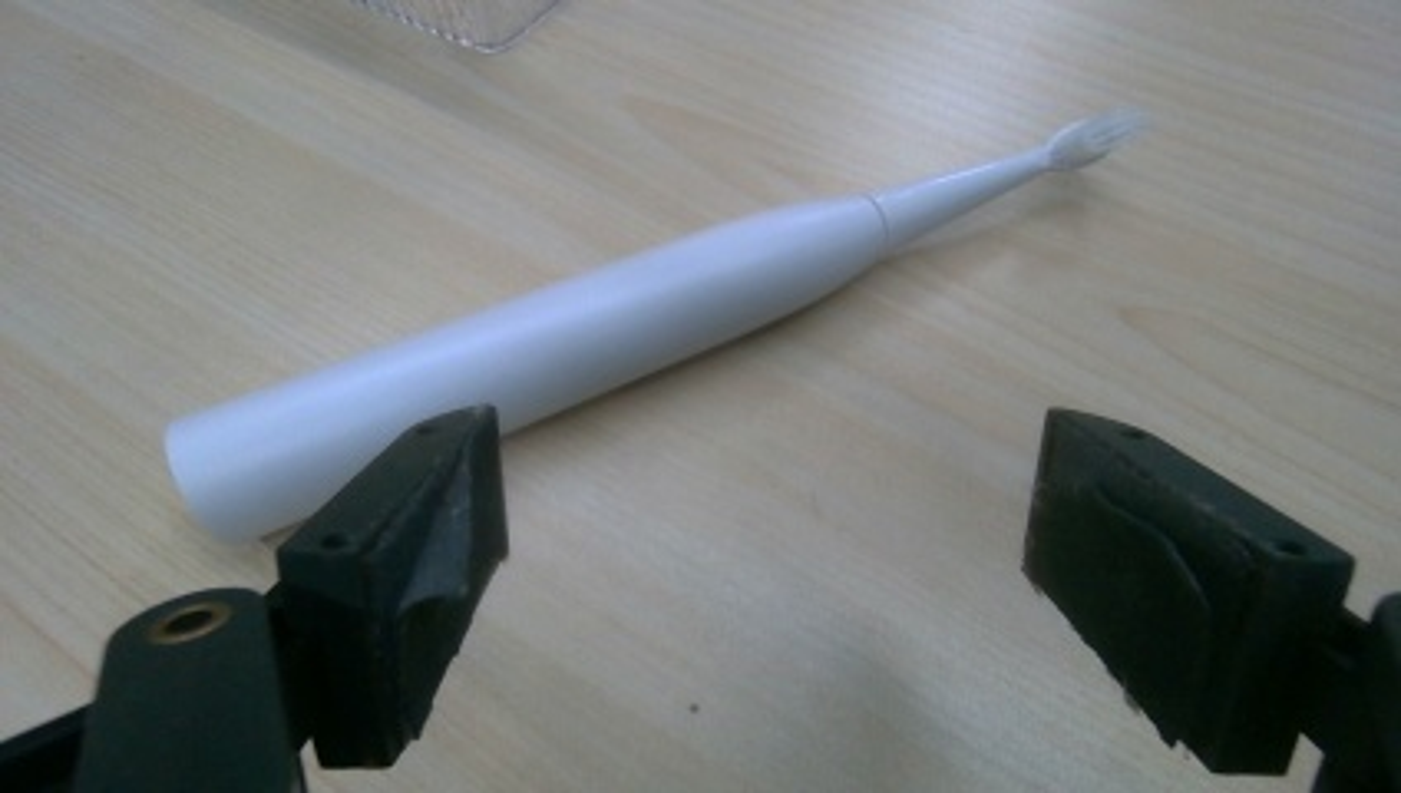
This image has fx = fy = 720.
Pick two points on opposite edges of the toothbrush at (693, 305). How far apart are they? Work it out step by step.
True size: about 23.5 cm
Opposite edges: (178, 491), (1095, 161)
Size in pixels = sqrt((1095 - 178)^2 + (491 - 161)^2) = 975 px
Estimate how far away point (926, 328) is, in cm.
17.4
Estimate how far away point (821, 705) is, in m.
0.128
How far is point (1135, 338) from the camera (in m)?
0.176
